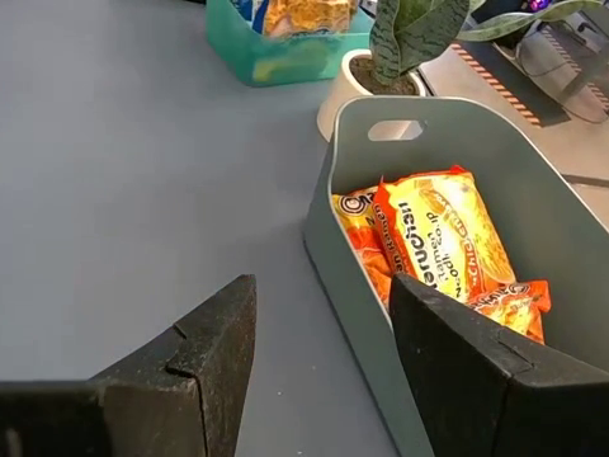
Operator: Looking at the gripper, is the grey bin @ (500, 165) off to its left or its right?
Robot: right
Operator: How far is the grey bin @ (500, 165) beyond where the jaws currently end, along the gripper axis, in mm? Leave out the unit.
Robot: 255
